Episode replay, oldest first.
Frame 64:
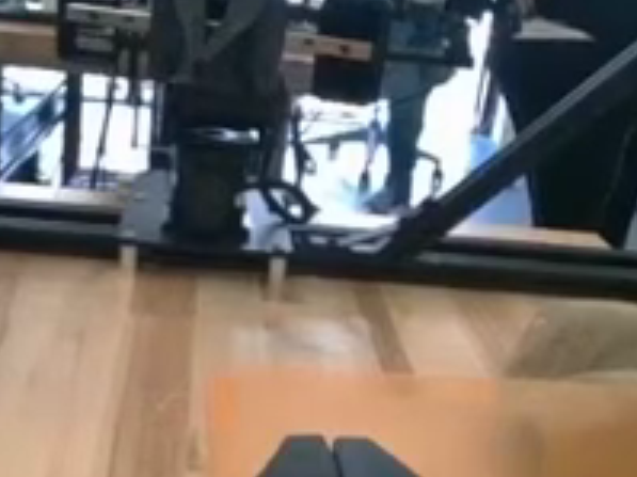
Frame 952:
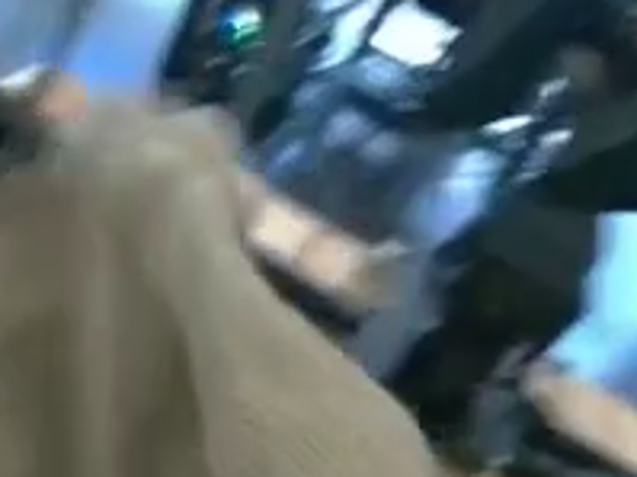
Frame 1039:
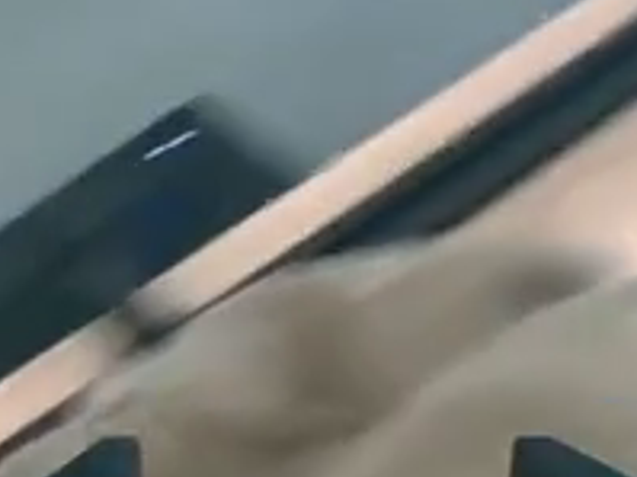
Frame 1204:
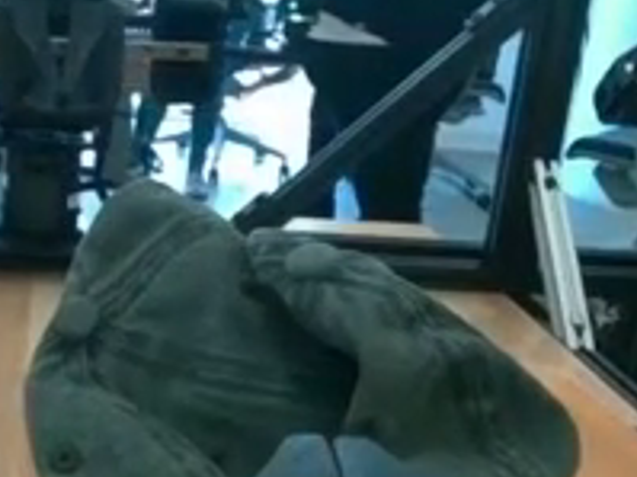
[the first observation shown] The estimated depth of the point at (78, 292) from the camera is 68.2 cm.
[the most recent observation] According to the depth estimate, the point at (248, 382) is 34.8 cm from the camera.
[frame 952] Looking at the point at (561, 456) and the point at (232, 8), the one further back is the point at (232, 8).
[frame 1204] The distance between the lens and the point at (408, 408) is 30.2 cm.
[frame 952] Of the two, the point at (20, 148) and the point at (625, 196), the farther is the point at (20, 148).
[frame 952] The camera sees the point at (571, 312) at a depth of 62.4 cm.
